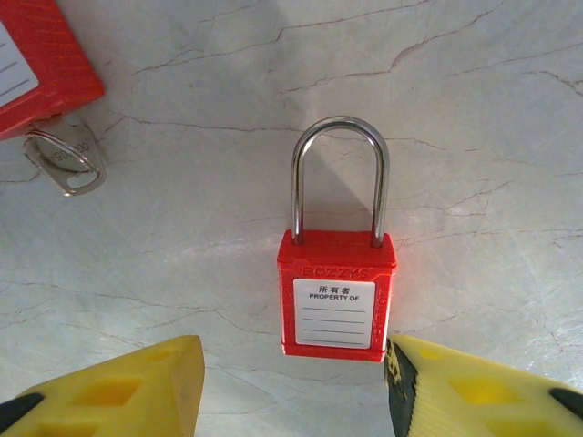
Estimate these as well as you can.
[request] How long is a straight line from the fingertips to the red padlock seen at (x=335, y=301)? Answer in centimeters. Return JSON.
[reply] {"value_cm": 3.4}
